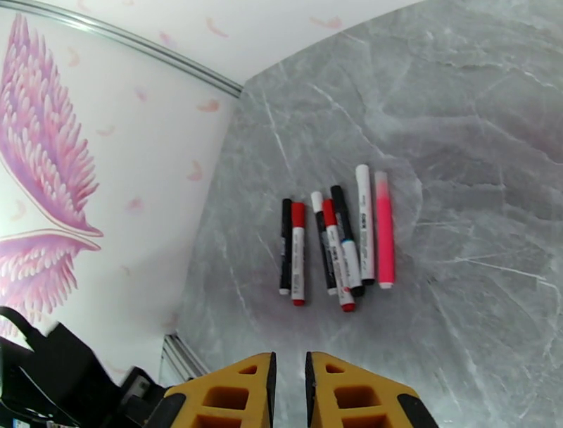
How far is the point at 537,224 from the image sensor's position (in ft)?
0.616

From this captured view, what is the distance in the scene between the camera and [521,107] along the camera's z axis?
0.215 m

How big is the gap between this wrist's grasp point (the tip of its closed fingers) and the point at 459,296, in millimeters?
212

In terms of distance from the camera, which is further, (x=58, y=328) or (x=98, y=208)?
(x=98, y=208)

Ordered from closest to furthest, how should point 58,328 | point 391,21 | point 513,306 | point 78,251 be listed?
point 58,328, point 513,306, point 391,21, point 78,251

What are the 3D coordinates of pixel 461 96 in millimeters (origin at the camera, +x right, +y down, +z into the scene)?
(197, -136, 277)

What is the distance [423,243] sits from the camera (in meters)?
0.280

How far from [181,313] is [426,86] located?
0.701 meters

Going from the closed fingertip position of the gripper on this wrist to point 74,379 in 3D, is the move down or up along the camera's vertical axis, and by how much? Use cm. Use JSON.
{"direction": "down", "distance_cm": 2.9}

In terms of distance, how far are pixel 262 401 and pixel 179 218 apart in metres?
0.739

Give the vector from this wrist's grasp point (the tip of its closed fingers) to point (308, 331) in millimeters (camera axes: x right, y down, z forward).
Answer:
(22, 100, 273)

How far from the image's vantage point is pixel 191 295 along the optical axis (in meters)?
0.655

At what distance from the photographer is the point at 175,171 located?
0.731m

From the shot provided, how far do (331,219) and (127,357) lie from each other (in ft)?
2.292

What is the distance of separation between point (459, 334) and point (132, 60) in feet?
2.846

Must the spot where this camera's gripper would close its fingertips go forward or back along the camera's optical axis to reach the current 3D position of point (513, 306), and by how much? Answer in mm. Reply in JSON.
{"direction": "forward", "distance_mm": 98}

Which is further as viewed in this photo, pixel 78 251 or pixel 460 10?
pixel 78 251

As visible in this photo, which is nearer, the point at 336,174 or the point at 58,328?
the point at 58,328

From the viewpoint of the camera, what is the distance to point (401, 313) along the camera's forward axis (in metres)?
0.274

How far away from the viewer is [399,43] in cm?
37.0

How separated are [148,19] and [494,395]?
895mm

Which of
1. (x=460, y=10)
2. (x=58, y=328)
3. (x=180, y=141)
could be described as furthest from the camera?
(x=180, y=141)

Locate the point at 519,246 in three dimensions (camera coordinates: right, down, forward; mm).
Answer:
(202, 27, 199)

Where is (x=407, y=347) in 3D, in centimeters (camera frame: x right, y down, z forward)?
(11.7, 13.1, 25.6)

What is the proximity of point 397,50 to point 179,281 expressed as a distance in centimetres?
72.6

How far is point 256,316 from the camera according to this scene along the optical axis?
0.451 m

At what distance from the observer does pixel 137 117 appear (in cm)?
65.7
